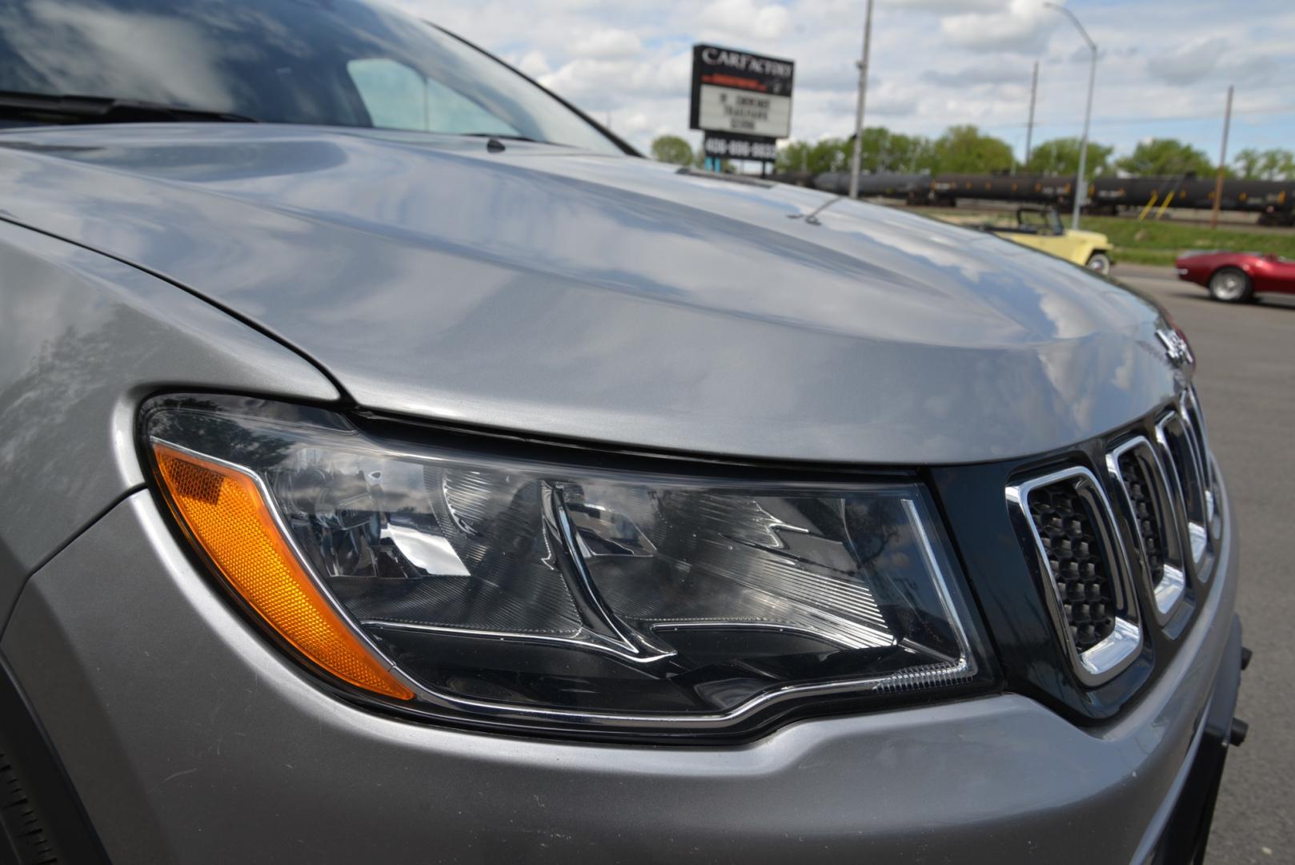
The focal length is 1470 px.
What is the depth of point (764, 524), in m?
0.915
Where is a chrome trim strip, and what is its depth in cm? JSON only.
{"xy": [1118, 569], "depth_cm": 100.0}
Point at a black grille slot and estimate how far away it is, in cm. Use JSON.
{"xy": [1075, 561], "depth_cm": 97.6}
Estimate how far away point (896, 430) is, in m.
0.921
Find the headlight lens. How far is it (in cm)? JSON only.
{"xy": [571, 572], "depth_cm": 89.8}
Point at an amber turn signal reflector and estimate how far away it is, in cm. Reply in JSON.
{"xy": [267, 567], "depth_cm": 88.3}
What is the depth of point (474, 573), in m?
0.896
